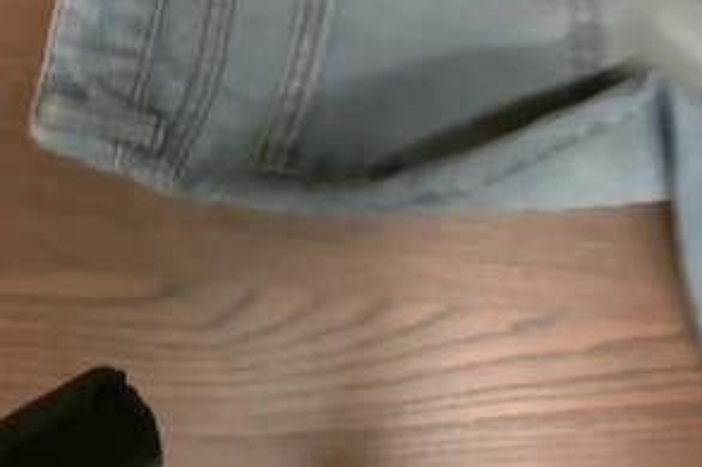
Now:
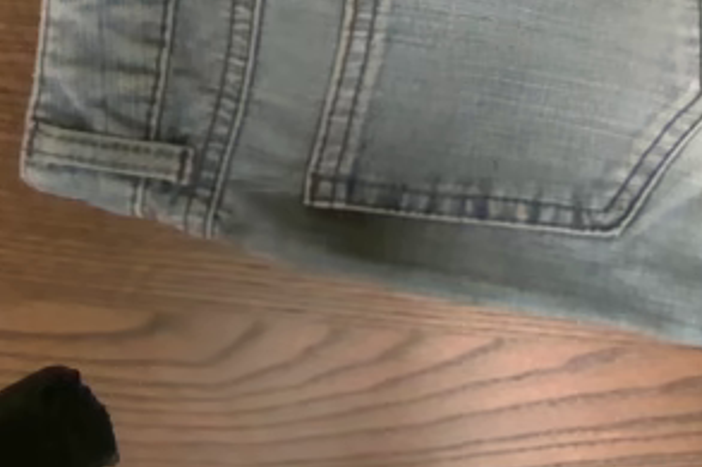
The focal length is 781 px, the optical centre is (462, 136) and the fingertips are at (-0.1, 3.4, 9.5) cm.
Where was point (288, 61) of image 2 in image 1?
[249, 55]
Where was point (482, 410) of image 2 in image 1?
[440, 369]
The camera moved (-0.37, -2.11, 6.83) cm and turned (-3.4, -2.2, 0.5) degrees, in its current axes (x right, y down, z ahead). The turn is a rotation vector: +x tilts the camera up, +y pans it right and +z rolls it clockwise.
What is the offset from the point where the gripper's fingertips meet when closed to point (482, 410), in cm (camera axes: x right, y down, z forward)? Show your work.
Match in image 1: (440, 369)
Lens distortion: small
Without the rotation = (440, 369) rotated by (3.4, 2.2, -0.5) degrees = (472, 319)
Disparity in y = 319 - 410 = -91 px
Pixels from centre = 319 - 136 = 183 px
Depth = (focal length × move down - pixels from centre × move ahead) / disparity = (781 × (-2.11) - 183 × 6.83) / (-91) = (-1647.91 - 1249.89) / (-91) = -2897.8 / (-91) = 31.8 cm
Right of the camera = (x - centre x) × depth / focal length = (482 - 462) × 31.8 / 781 = 0.8 cm
Down from the camera = (y - centre y) × depth / focal length = (410 - 136) × 31.8 / 781 = 11.2 cm
From the fingertips = (right, down, depth) - fingertips = (0.8, 11.2, 31.8) - (-0.1, 3.4, 9.5) = (0.9, 7.8, 22.3) cm
Between the fingers? no
